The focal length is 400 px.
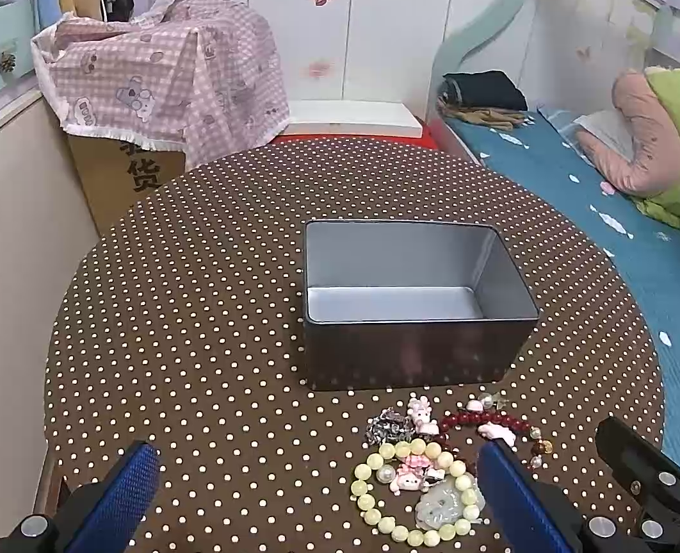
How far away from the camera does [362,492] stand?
198 mm

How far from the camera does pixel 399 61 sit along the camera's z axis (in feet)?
5.038

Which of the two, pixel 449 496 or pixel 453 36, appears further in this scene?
pixel 453 36

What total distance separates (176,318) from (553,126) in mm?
1875

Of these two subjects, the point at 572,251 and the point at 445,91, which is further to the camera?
the point at 445,91

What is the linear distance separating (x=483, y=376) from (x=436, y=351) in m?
0.054

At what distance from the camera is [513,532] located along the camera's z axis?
0.245 ft

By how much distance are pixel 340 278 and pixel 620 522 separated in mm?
287

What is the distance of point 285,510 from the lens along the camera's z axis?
0.193 m

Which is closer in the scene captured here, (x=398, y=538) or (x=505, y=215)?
(x=398, y=538)

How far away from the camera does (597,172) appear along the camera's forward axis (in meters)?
1.307

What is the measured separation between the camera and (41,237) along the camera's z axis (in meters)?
0.813

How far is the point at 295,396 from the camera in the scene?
0.249 meters

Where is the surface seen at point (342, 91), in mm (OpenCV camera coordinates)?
(20, -822, 1619)

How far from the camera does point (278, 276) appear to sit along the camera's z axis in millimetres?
332

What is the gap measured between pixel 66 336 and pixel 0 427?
26.25 inches

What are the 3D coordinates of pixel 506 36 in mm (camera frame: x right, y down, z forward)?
(735, -1093, 1418)

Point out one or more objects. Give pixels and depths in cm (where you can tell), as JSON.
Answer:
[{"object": "empty grey metal tin", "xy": [416, 302], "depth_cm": 31.4}, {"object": "pale yellow bead bracelet", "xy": [413, 496]}, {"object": "round dotted table", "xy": [203, 314], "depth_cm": 29.6}, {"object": "pink checked cloth", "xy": [166, 89], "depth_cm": 80.9}, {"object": "dark red bead bracelet", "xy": [472, 420]}]
